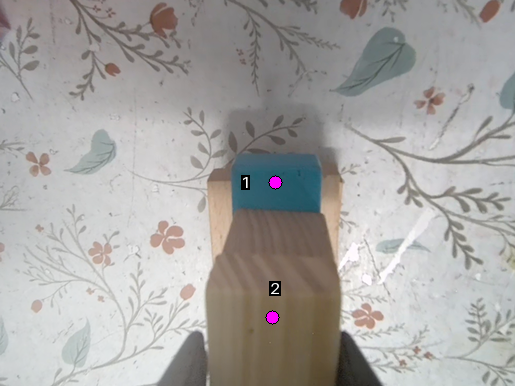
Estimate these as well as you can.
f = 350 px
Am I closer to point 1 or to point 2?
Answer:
point 2
